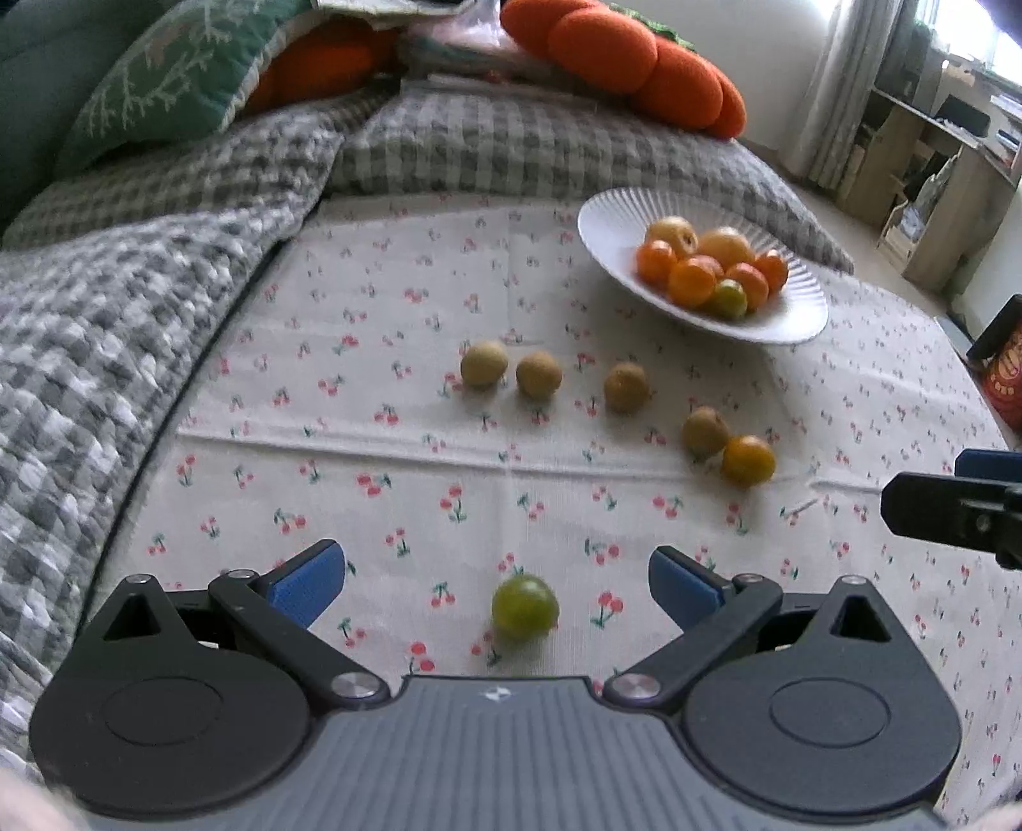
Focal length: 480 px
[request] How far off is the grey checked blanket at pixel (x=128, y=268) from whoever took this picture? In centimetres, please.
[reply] 24.4cm
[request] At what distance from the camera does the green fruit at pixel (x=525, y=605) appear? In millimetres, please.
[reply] 185mm
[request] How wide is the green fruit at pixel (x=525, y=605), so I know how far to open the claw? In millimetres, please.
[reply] 28mm
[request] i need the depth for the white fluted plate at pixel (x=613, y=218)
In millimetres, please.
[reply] 360mm
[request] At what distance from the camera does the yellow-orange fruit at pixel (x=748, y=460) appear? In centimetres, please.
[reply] 23.8cm
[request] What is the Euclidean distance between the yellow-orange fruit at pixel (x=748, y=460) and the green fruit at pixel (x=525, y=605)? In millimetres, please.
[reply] 150mm
